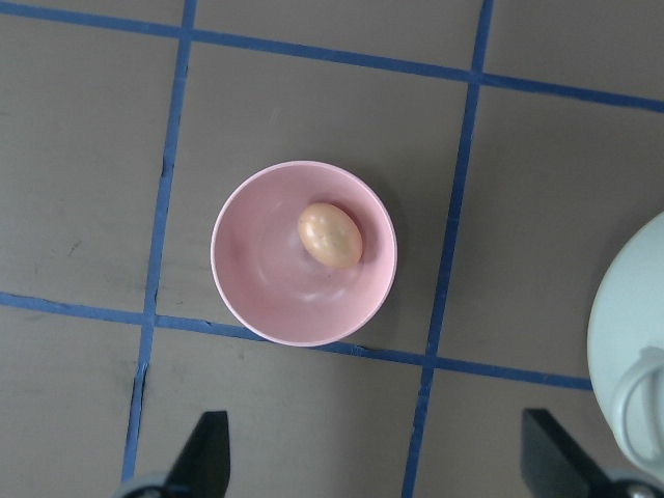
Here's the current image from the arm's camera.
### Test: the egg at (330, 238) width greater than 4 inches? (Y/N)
N

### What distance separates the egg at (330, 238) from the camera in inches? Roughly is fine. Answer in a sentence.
It's about 15 inches away.

